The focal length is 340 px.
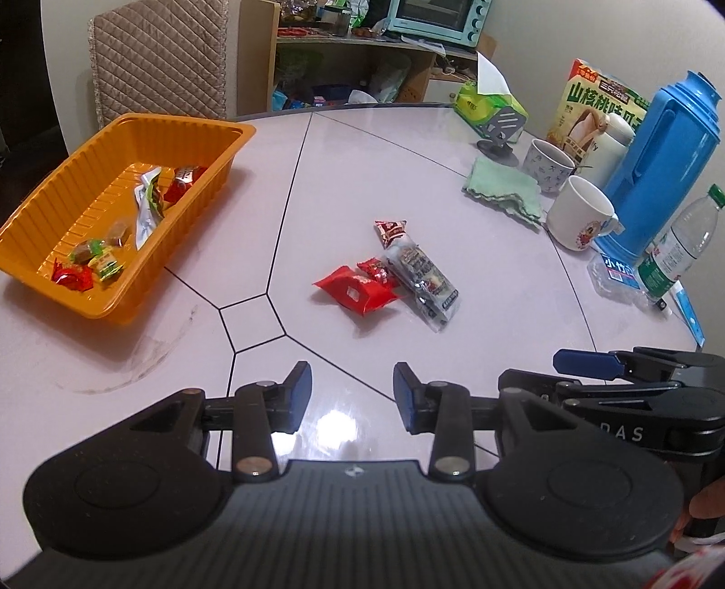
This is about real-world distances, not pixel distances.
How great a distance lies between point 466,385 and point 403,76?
120.6cm

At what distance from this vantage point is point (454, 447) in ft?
0.216

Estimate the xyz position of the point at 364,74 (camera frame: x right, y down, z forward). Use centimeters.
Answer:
(5.0, -91.4, 125.6)

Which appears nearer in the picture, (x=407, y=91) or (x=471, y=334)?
(x=471, y=334)

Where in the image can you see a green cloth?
[503, 188]

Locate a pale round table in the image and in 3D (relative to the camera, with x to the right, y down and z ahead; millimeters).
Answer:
(408,150), at (87, -214, 498)

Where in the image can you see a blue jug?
(666, 150)

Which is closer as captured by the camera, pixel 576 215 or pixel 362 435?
pixel 362 435

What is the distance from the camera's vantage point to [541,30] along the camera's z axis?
79.8 centimetres

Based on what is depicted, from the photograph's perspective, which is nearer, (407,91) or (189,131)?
(189,131)

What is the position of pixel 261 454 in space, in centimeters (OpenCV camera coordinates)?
(-2.0, 3.6, 6.4)

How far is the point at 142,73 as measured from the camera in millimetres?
703

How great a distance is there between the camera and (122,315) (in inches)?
9.00

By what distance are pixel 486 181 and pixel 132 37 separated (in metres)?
1.007

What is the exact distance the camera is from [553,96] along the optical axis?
0.908m

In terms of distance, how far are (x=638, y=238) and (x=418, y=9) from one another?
1.044 meters

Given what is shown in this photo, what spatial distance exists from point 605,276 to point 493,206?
190 mm

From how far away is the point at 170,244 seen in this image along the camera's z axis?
10.99 inches

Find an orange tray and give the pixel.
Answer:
(213, 177)

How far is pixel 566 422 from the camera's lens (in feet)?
0.225

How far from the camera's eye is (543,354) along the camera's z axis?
0.300 meters

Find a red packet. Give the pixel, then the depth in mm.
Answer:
(356, 290), 275 mm

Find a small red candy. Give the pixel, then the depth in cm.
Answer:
(377, 270), 30.4 cm
